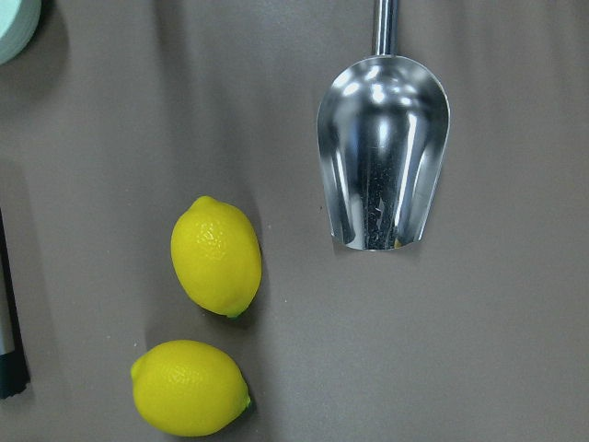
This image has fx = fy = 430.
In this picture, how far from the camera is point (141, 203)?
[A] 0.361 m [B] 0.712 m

A

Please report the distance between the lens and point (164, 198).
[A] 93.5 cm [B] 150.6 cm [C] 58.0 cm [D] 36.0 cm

D

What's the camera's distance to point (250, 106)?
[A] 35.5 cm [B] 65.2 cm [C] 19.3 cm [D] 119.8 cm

A

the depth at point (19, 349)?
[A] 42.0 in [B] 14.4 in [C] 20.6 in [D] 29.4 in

B

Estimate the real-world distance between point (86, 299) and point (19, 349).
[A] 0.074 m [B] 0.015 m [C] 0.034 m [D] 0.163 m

A

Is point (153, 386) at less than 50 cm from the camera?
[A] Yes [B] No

A

